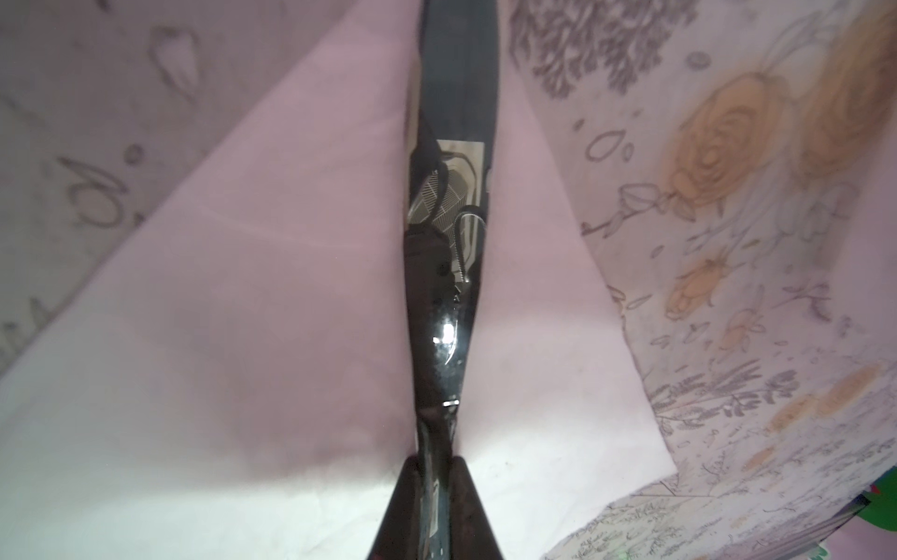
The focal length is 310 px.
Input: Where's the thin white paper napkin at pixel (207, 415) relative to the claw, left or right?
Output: left
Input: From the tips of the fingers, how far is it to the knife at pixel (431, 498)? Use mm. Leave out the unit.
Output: 6
